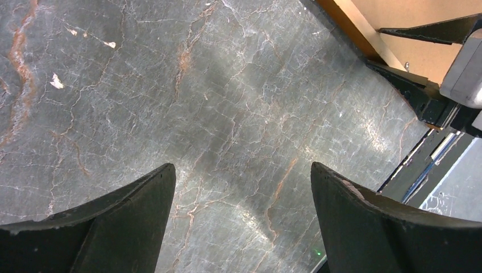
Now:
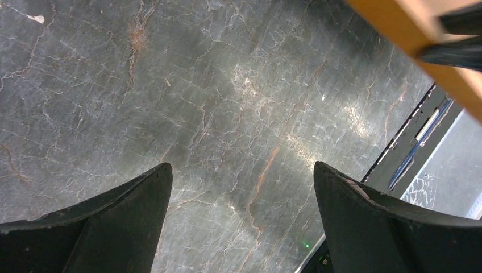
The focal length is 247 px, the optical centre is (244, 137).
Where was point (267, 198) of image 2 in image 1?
[284, 204]
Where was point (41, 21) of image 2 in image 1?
[113, 46]
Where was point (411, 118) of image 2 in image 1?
[426, 136]
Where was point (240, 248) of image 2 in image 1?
[257, 248]
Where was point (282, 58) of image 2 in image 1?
[304, 78]
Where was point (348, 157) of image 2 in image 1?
[362, 171]
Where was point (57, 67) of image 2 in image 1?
[120, 83]
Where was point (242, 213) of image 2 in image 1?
[261, 216]
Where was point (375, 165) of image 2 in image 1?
[389, 180]
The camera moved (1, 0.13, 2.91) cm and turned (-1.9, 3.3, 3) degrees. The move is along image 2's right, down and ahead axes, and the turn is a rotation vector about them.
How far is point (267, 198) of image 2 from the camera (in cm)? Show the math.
Match in image 1: (284, 204)
Lens distortion: small
Corrected for the turn = (284, 204) rotated by (1.9, -3.3, -3) degrees = (272, 193)
Disparity in x = 272 - 267 = 5 px, too small to triangulate
Estimated depth ≈ 28.3 cm
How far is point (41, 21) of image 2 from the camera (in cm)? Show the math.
Match in image 1: (113, 46)
Lens distortion: small
Corrected for the turn = (113, 46) rotated by (1.9, -3.3, -3) degrees = (87, 41)
Disparity in x = 87 - 41 = 46 px
Pixels from centre = 87 - 244 = -157 px
Depth = (focal length * move right - pixels from centre * move ahead) / disparity = (247 * 1 - (-157) * 2.91) / 46 = (247 - (-456.87)) / 46 = 703.87 / 46 = 15.3 cm
